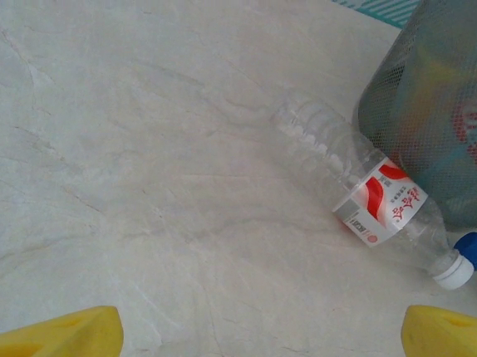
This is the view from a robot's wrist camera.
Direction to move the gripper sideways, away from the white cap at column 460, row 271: left.
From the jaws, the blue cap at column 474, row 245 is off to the right as seen in the photo.
